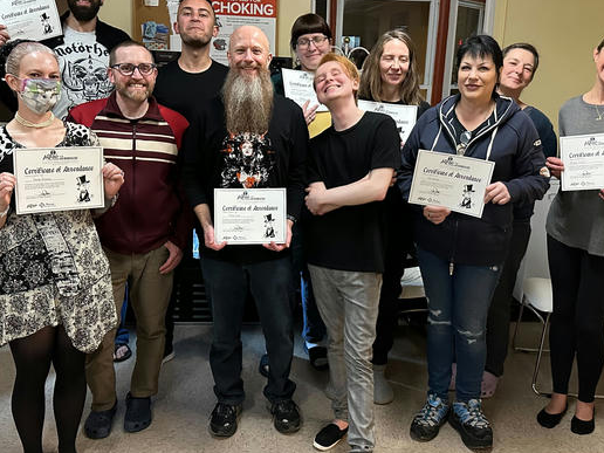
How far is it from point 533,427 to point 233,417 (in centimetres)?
126

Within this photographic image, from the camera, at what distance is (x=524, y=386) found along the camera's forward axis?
3013mm

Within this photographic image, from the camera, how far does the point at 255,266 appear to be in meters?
2.28

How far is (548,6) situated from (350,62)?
8.98 feet

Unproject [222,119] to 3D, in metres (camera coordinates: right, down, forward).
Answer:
(-0.28, -0.37, 2.21)

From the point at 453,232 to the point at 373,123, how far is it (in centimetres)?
51

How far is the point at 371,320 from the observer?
7.26ft

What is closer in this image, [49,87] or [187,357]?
[49,87]

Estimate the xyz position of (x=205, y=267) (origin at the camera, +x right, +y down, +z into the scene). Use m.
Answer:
(-0.36, 0.15, 2.34)

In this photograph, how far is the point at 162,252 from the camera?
2.40 metres

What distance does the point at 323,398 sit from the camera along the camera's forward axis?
286 centimetres

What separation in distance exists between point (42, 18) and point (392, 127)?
62.6 inches

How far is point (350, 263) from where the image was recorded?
2176 mm

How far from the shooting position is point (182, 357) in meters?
3.24

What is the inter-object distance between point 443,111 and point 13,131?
148 cm

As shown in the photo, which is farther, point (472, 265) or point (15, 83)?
point (472, 265)

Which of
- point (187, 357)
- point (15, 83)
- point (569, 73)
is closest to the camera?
point (15, 83)

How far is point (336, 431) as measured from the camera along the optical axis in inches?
97.3

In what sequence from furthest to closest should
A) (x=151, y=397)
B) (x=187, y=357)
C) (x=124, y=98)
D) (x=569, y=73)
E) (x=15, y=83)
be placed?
(x=569, y=73) → (x=187, y=357) → (x=151, y=397) → (x=124, y=98) → (x=15, y=83)

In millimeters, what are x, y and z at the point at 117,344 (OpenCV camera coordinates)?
(-930, 596, 3199)

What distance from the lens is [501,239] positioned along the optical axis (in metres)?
2.30

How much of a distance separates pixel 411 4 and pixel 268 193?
300 centimetres

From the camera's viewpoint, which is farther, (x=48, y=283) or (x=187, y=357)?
(x=187, y=357)
